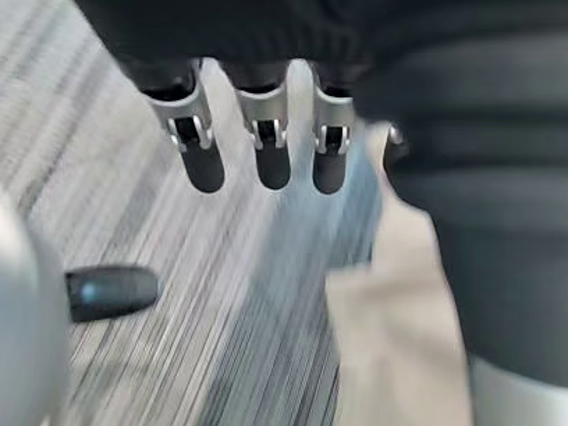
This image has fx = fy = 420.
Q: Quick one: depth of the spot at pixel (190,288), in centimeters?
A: 55.2cm
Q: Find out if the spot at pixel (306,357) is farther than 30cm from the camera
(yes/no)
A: yes
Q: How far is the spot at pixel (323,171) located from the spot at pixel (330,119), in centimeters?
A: 3.8cm
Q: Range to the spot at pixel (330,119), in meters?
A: 0.153m
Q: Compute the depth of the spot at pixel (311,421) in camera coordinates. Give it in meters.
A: 0.551m
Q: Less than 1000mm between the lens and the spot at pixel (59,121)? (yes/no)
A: yes
